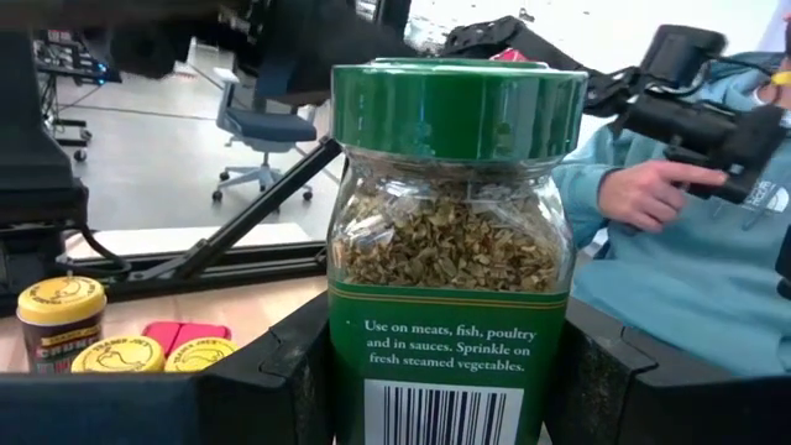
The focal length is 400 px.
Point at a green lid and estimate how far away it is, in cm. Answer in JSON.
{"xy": [440, 109], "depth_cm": 5.9}
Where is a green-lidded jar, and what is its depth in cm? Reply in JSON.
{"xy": [457, 129], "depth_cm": 6.0}
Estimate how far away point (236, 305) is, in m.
0.491
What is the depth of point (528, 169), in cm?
6.5
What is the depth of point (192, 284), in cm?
49.1
